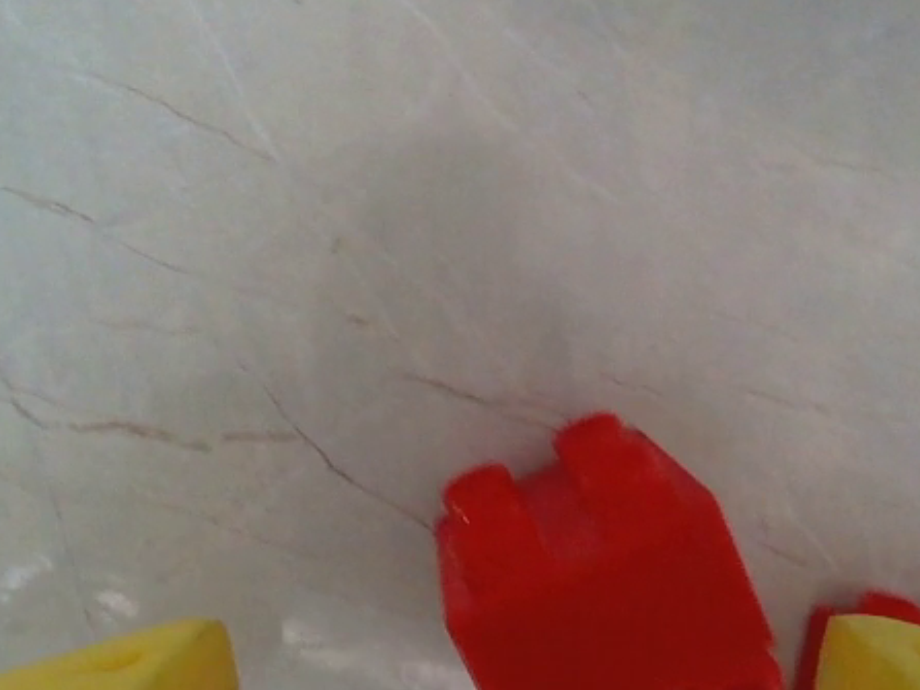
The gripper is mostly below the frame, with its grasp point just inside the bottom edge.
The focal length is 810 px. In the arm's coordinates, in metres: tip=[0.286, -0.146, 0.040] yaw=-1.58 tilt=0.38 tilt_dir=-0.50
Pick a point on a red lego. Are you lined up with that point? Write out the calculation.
Red lego: pixel (583, 579)
Spot straight below the gripper: (526, 660)
Gap right in the image ~ 0.005 m
Gap up in the image ~ 0.012 m
Image right, in the arm's axes = (cos(yaw), sin(yaw)) = (cos(-1.58), sin(-1.58)) = (-0.009, -1.000)
Image up, in the arm's axes = (-sin(yaw), cos(yaw)) = (1.000, -0.009)
Move = gap right * image right + gap up * image up = 0.005 * (-0.009, -1.000) + 0.012 * (1.000, -0.009) = (0.012, -0.005) m
Goal = tip + move = (0.286, -0.146) + (0.012, -0.005) = (0.298, -0.151) m
Distance to move = sqrt(0.012**2 + (-0.005)**2) = 0.013 m
Lined up (within 0.02 m)? 0.013 < 0.02, so yes
